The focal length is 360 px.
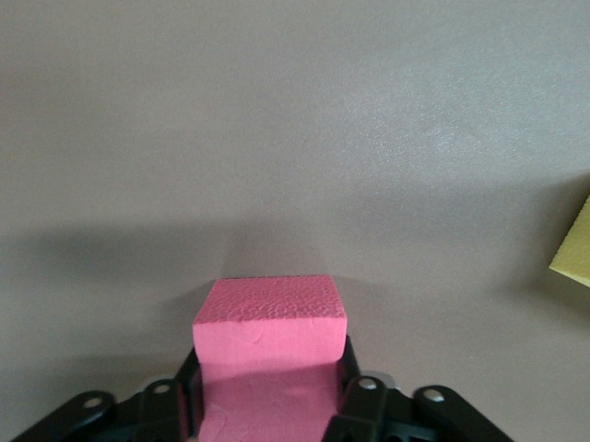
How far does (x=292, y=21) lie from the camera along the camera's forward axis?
0.175m

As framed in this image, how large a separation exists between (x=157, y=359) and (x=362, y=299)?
0.381 feet

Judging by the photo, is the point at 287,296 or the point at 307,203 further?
the point at 307,203

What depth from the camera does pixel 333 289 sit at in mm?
159

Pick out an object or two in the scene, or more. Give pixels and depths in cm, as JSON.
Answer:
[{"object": "pink-red block", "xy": [267, 354], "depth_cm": 12.9}]

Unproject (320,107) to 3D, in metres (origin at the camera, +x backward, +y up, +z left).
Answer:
(-0.179, 0.058, -0.012)

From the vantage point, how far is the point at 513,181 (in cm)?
18.3

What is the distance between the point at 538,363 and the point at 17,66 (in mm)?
314

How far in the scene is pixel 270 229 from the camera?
0.608 feet

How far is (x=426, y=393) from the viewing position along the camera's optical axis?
0.106m

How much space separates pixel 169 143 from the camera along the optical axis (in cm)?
18.1

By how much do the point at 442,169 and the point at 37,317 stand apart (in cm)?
22.9

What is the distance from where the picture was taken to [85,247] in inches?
7.35

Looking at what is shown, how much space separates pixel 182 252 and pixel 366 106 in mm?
120

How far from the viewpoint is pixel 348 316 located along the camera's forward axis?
19.0cm

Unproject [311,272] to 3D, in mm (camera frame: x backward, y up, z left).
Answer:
(-188, -26, -7)

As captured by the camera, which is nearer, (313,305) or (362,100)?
(313,305)
